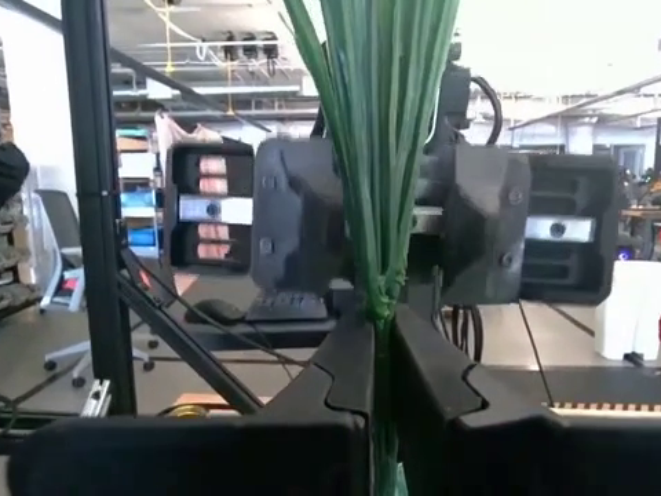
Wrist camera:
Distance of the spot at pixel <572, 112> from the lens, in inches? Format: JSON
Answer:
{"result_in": 171.0}
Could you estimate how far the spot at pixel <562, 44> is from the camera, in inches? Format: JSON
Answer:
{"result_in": 162.5}
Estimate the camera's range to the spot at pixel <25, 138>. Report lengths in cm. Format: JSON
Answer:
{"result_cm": 355.0}
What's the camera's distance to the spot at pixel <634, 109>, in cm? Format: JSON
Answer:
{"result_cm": 428.1}
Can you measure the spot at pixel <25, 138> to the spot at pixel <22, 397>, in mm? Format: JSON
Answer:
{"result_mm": 2197}
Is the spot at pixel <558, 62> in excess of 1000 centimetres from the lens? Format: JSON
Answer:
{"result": false}
